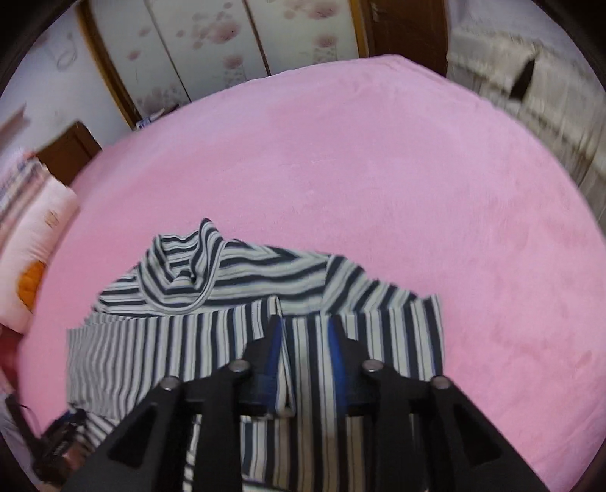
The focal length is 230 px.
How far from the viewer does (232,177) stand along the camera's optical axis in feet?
1.224

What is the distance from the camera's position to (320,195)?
11.52 inches

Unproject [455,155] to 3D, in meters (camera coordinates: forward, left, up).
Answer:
(0.286, -0.241, 0.166)

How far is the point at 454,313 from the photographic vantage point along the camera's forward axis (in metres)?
0.171

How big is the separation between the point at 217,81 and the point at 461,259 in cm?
220.1

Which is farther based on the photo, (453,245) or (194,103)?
(194,103)

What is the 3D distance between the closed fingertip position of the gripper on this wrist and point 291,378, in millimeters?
72

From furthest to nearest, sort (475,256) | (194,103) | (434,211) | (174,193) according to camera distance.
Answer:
(194,103) > (174,193) > (434,211) > (475,256)

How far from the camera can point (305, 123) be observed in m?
0.441

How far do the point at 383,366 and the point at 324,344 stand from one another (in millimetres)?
106

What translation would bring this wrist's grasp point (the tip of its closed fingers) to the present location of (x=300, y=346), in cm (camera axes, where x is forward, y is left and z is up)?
(5.3, 0.4, -3.5)

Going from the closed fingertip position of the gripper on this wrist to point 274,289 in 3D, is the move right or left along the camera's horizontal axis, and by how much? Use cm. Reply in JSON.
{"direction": "left", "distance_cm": 2.8}

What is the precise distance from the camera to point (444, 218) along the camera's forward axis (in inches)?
9.05

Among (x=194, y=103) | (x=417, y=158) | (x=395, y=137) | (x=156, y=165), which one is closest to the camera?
(x=417, y=158)

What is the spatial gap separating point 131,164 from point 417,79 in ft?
3.636

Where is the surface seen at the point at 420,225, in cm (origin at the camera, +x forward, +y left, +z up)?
(23.2, -12.8, 3.8)

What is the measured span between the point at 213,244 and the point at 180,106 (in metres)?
2.252

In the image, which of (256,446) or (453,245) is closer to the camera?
(256,446)

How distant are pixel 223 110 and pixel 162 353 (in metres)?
0.831

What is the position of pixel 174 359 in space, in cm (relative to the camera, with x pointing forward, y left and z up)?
(19.9, 13.6, -10.4)

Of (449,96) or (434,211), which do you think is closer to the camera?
(434,211)

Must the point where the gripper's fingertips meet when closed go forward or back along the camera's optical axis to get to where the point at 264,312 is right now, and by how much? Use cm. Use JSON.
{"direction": "forward", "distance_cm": 7.3}

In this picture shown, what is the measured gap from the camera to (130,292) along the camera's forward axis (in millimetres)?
259

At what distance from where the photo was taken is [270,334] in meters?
0.103

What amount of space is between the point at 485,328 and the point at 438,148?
292 millimetres

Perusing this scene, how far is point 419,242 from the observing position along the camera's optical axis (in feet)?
0.726

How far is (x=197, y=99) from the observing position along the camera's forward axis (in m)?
1.588
